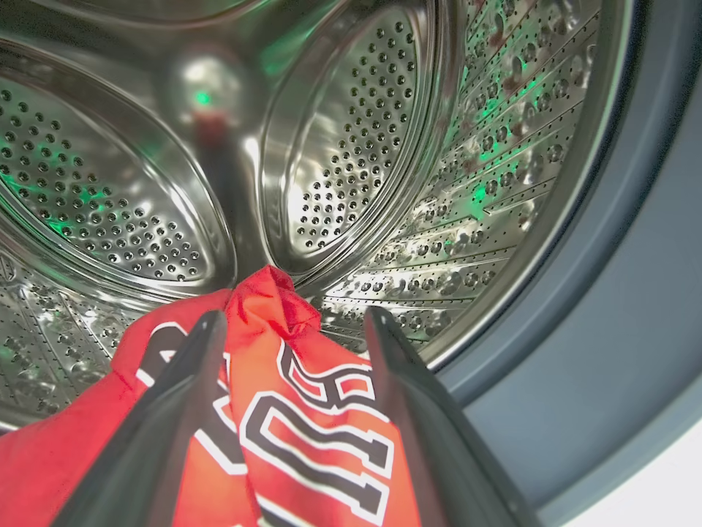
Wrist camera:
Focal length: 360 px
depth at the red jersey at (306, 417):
15 cm.
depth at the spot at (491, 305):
20 cm.
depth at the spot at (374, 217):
47 cm.
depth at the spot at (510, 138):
34 cm.
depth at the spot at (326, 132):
39 cm.
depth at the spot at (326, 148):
40 cm.
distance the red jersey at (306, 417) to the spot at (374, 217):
35 cm.
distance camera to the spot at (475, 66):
36 cm.
